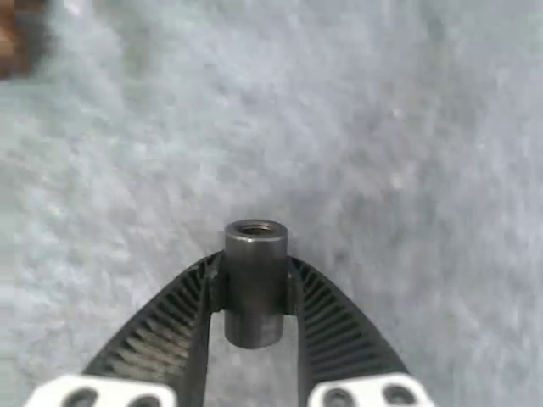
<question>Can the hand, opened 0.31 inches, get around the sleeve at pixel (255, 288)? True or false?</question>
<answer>false</answer>
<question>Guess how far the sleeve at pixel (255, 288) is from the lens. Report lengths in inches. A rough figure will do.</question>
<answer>around 4 inches</answer>
